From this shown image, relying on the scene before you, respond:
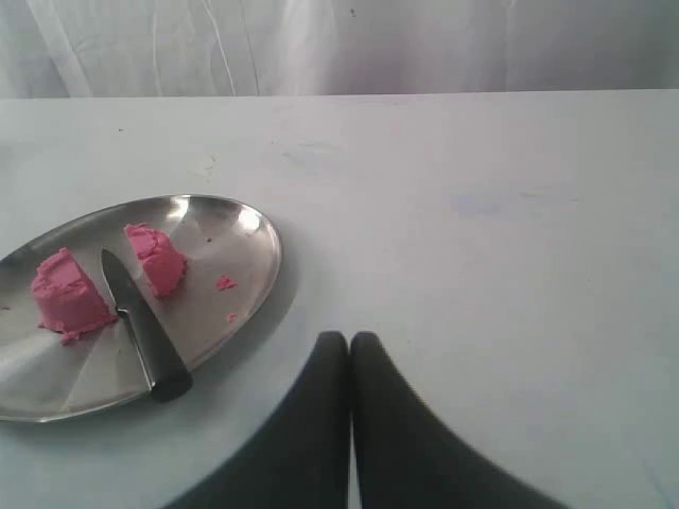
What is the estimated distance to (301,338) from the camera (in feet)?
1.230

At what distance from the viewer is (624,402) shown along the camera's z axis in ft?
0.992

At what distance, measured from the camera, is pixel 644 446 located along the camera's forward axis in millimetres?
279

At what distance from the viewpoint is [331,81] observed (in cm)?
82.9

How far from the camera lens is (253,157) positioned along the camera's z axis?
2.159ft

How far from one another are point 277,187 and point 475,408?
1.129 feet

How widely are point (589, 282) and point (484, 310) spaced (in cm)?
8.3

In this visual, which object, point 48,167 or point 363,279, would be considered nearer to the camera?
point 363,279

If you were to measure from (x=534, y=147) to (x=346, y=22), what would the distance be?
349mm

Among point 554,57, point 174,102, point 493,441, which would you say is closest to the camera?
point 493,441

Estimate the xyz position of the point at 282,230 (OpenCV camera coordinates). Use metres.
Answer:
(-0.053, -0.003, 0.501)

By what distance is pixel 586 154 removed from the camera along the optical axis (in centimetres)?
55.6

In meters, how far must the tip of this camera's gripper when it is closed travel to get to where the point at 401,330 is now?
0.256

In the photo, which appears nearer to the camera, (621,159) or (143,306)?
(143,306)

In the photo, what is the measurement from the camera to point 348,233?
0.482 metres

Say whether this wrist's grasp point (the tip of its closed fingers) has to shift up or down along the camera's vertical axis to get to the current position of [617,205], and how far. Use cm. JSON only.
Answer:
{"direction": "up", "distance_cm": 5.9}

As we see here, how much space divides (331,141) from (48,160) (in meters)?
0.400

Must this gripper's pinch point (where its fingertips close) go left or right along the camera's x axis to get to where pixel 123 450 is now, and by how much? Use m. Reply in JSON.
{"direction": "left", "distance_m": 0.130}

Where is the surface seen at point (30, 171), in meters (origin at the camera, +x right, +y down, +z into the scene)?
(-0.412, -0.084, 0.709)

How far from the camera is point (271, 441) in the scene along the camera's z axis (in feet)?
0.232

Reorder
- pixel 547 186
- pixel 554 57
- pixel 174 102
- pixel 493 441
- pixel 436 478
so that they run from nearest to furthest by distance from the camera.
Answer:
1. pixel 436 478
2. pixel 493 441
3. pixel 547 186
4. pixel 554 57
5. pixel 174 102

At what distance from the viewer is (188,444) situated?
1.028 feet

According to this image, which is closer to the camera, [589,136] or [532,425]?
[532,425]

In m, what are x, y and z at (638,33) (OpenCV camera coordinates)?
(0.378, -0.252, 0.665)

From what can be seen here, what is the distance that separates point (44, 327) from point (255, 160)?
309 mm

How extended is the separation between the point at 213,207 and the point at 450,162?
259 millimetres

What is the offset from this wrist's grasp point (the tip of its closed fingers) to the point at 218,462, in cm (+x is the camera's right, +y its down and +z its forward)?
(-7.0, 9.7, 18.1)
